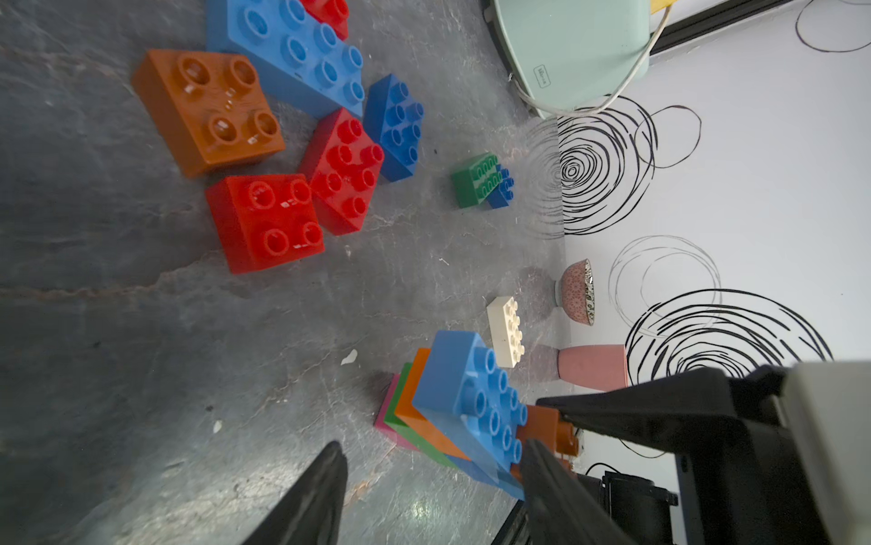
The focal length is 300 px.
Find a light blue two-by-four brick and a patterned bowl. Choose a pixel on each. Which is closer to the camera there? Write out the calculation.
Light blue two-by-four brick: at (470, 403), depth ≈ 11.1 cm
Patterned bowl: at (576, 298), depth ≈ 53.5 cm
Comparison: 11.1 < 53.5
Answer: light blue two-by-four brick
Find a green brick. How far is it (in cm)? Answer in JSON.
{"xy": [476, 178], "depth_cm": 26.8}
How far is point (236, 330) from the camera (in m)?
0.119
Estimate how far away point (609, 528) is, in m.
0.060
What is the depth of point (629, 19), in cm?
34.7
